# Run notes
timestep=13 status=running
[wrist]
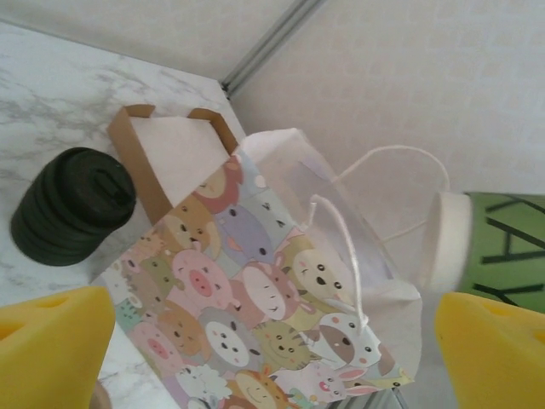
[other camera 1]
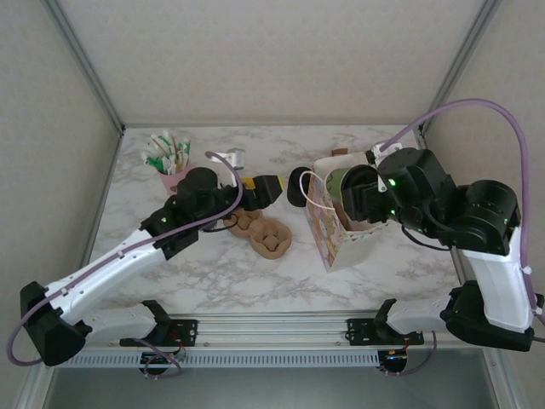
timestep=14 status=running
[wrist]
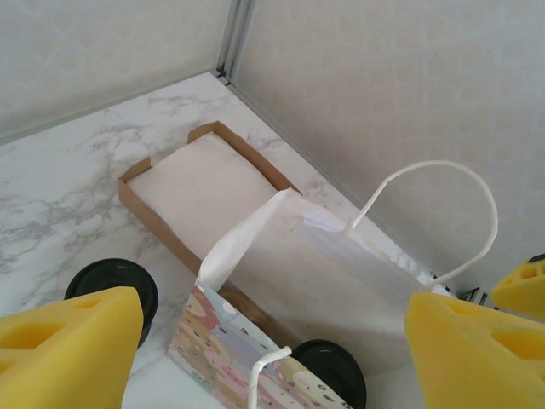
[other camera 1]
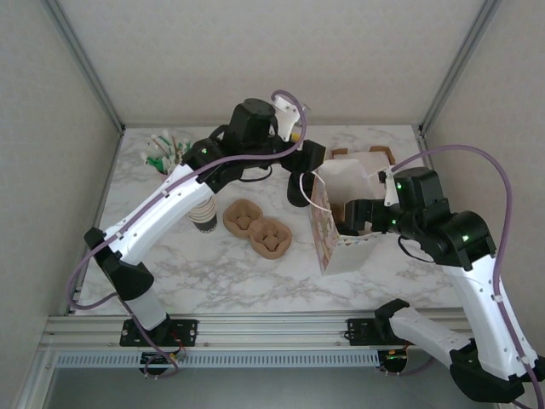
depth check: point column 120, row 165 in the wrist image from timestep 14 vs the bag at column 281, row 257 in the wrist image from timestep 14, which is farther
point column 120, row 165 in the wrist image from timestep 14
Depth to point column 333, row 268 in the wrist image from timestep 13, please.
~233mm
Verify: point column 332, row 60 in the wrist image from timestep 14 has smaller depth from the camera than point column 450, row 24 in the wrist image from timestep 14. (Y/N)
N
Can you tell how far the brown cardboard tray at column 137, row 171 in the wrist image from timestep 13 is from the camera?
~469mm
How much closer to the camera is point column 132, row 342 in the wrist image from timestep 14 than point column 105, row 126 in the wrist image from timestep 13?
407mm
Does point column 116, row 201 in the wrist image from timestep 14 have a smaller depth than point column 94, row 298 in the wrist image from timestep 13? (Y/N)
N
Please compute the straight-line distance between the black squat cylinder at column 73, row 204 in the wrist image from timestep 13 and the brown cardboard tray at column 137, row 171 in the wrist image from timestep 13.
~182mm
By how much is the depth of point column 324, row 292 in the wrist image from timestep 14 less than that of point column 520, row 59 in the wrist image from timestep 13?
196mm
